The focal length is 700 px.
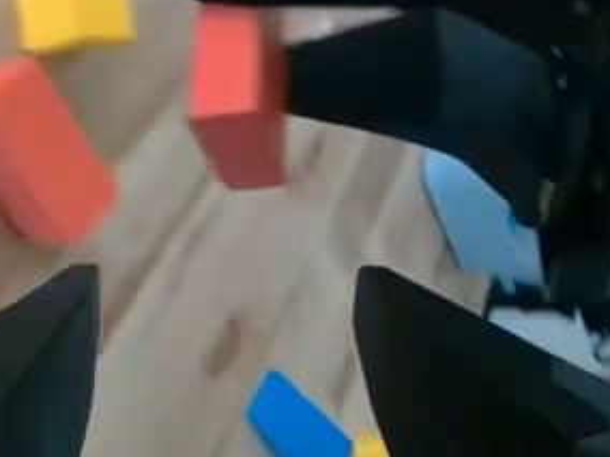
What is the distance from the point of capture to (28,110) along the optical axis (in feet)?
0.715

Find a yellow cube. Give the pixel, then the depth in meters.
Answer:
[69,3], 0.231 meters

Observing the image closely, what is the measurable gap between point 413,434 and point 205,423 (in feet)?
0.867

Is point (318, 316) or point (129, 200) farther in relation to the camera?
point (318, 316)

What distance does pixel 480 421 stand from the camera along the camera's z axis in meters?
0.078

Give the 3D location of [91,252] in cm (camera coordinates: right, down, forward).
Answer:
(-8.8, 1.0, 27.9)

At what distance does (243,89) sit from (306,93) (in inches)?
1.52

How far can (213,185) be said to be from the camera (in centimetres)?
34.2

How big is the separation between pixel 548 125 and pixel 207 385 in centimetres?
22.0

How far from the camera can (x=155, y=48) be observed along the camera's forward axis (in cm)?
30.6

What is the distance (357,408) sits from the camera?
1.511 feet

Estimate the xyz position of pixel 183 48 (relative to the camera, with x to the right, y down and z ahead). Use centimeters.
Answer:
(-5.8, -8.6, 32.2)

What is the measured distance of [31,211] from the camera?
0.232m

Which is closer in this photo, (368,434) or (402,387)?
(402,387)

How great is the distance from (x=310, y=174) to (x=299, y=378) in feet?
0.383

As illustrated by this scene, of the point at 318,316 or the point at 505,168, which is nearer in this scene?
the point at 505,168

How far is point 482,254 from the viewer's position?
0.564m

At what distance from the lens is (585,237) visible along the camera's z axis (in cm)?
18.9
